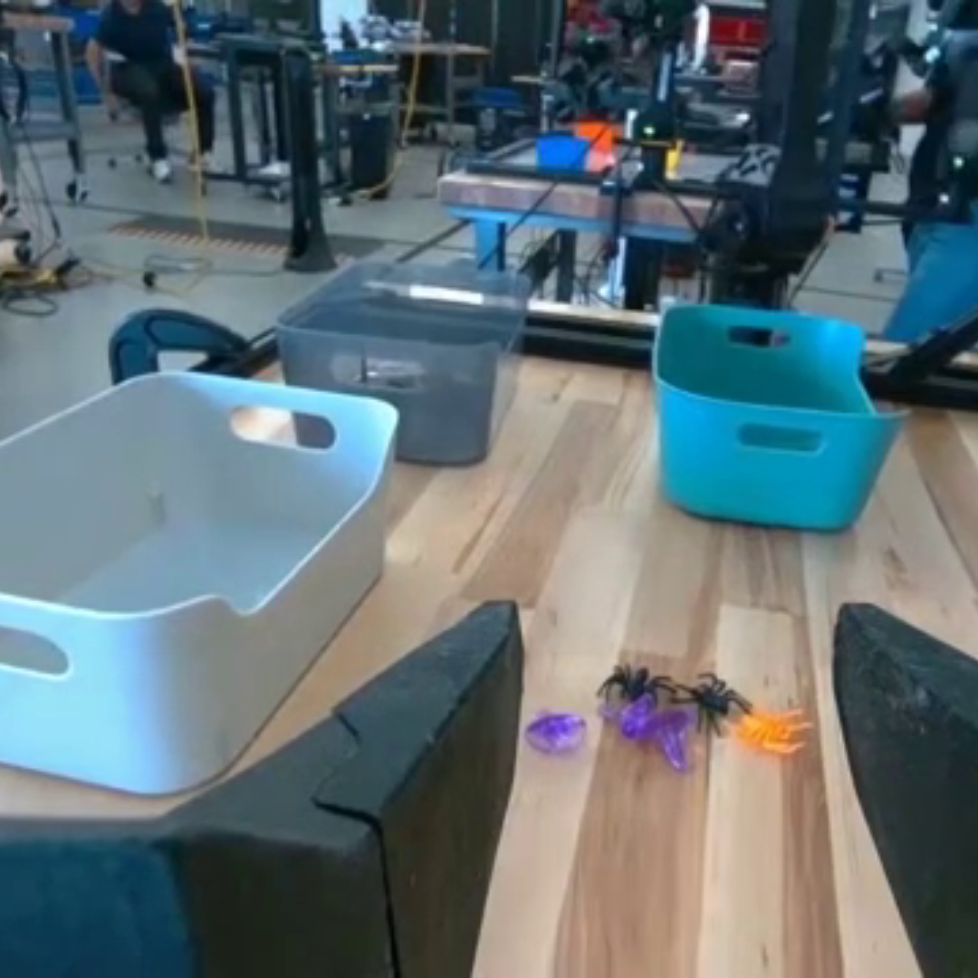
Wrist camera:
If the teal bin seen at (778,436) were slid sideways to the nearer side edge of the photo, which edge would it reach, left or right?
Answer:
right
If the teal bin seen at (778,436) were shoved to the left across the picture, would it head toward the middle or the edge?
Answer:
the middle
